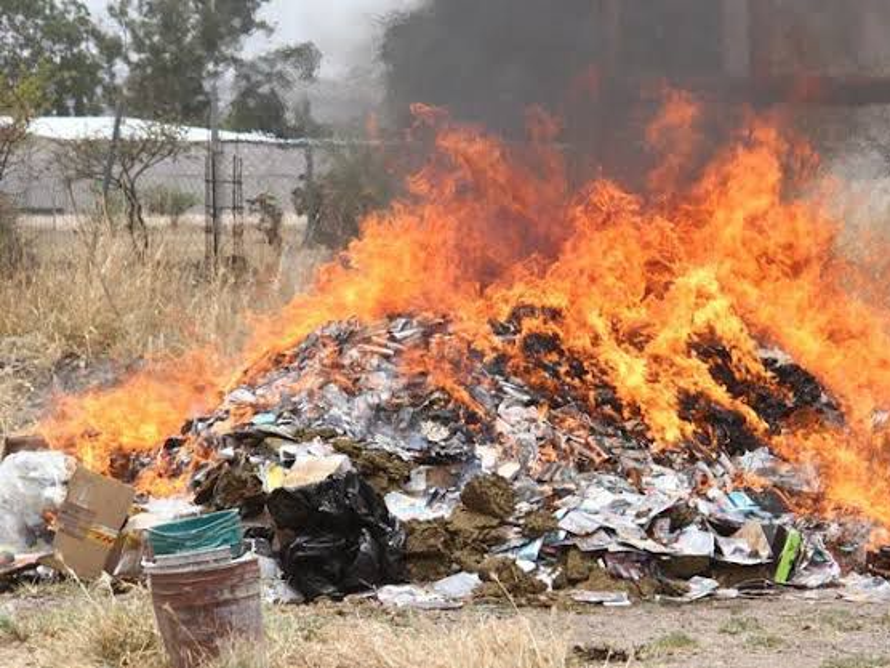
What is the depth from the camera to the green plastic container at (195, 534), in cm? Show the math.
Edges: (146, 534), (243, 532)
Real size parallel to the image plane ≈ 37.9 cm
Size in the image = √((243 - 146)² + (534 - 532)²) = 97 px
Focal length ≈ 2640 px
Depth = focal length · real size / size in the image = 2640 · 37.9 / 97 = 1031.5 cm
